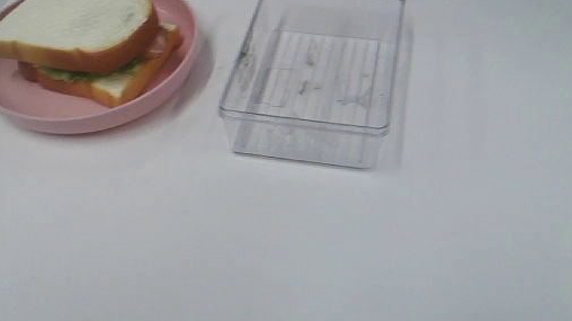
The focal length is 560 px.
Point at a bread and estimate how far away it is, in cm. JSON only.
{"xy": [74, 25], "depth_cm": 47.7}
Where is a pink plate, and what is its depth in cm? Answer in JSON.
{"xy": [35, 108], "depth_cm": 49.3}
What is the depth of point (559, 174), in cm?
45.0
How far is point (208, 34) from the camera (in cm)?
56.4
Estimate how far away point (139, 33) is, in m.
0.48
